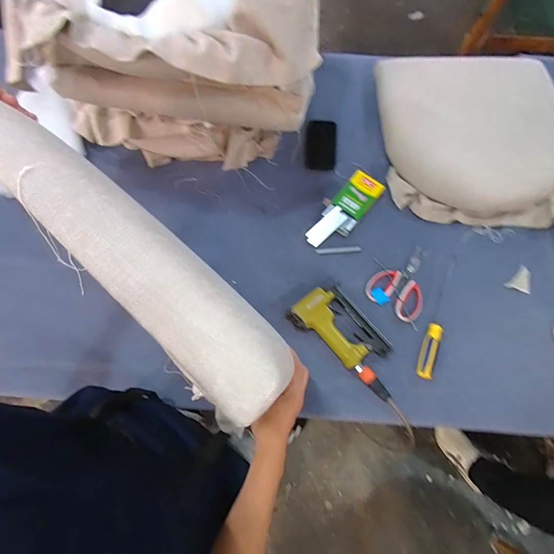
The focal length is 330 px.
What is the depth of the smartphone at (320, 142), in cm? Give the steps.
Opposite edges: (321, 120), (320, 171)
True span parallel to the image plane: about 13.5 cm
Span in the image = sqrt((321 - 320)^2 + (171 - 120)^2) = 51 px
Depth = focal length * true span / span in the image = 330 * 13.5 / 51 = 87.4 cm
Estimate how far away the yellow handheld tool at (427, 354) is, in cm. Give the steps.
Opposite edges: (436, 323), (422, 378)
True span parallel to the image plane: about 11.9 cm
Span in the image = sqrt((436 - 422)^2 + (378 - 323)^2) = 57 px
Depth = focal length * true span / span in the image = 330 * 11.9 / 57 = 68.9 cm
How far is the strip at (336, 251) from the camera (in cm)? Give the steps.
Opposite edges: (315, 252), (361, 249)
True span parallel to the image plane: about 10.5 cm
Span in the image = sqrt((361 - 315)^2 + (252 - 249)^2) = 46 px
Depth = focal length * true span / span in the image = 330 * 10.5 / 46 = 75.3 cm
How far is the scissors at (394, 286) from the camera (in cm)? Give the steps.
Opposite edges: (414, 252), (414, 326)
True span parallel to the image plane: about 16.5 cm
Span in the image = 326 - 252 = 74 px
Depth = focal length * true span / span in the image = 330 * 16.5 / 74 = 73.6 cm
